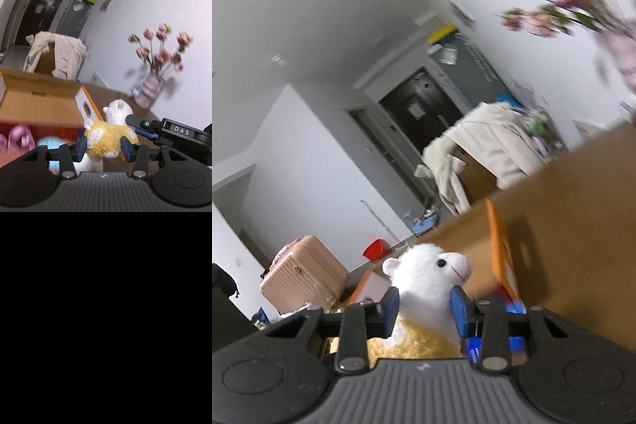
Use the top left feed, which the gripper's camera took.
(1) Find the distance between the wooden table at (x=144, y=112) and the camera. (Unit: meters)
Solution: Approximately 0.751m
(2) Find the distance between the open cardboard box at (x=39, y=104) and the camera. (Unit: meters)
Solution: Approximately 0.375m
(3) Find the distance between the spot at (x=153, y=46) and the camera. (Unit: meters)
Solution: Approximately 0.864m
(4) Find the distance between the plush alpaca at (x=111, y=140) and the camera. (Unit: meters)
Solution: Approximately 0.144m
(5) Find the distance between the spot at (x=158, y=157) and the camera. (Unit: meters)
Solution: Approximately 0.090m
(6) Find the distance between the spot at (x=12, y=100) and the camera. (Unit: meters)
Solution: Approximately 0.320m
